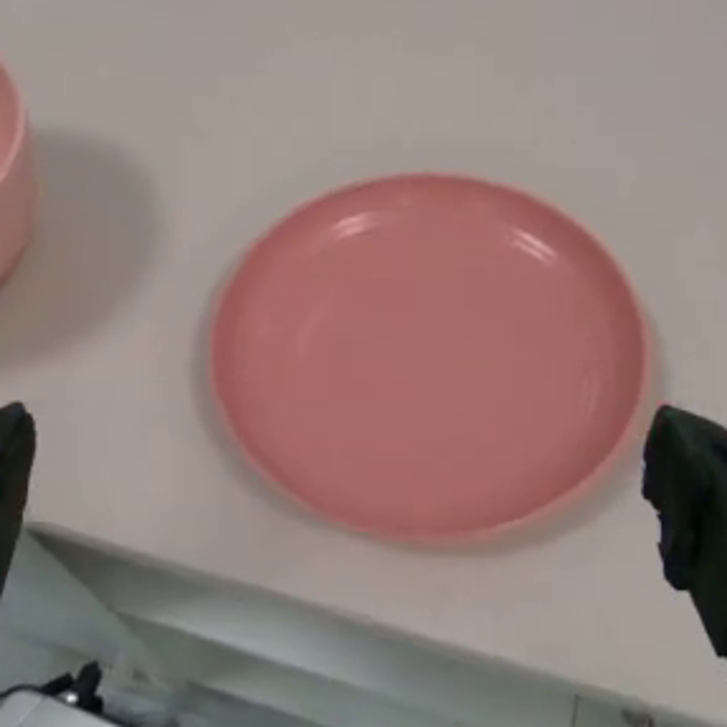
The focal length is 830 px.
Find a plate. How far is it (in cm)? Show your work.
Position in the image: (434, 353)
Endpoints: (211, 358), (647, 358)
Apparent span = 647 - 211 = 436 px
Real span ≈ 16.8 cm
Depth = focal length * real span / apparent span = 830 * 16.8 / 436 = 32.0 cm
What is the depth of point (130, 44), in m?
0.444
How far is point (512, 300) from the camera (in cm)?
34.5
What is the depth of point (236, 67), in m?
0.427
